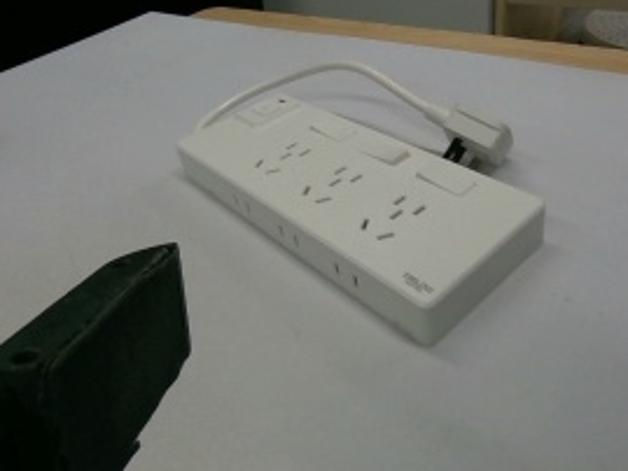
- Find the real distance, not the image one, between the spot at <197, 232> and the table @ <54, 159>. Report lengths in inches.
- ~6.7 in.
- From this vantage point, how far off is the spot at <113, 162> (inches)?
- ~15.0 in.
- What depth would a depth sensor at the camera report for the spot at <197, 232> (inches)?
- ~11.6 in.
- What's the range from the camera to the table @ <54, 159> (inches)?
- ~15.7 in.
